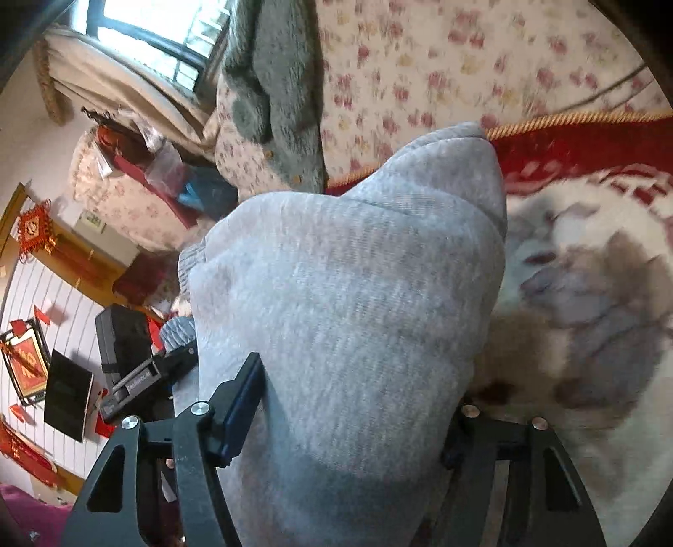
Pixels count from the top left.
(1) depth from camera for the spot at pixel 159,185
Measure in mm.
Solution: It's roughly 807 millimeters from the lens.
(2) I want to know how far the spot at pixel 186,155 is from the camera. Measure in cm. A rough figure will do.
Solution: Approximately 92 centimeters.
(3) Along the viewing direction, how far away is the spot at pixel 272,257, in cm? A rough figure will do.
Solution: Approximately 10 centimeters.
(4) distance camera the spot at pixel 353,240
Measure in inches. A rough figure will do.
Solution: It's 3 inches away.
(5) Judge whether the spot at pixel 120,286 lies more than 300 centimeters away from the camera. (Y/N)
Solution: N
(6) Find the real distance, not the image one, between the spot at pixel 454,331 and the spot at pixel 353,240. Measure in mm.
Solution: Just about 42 millimeters.
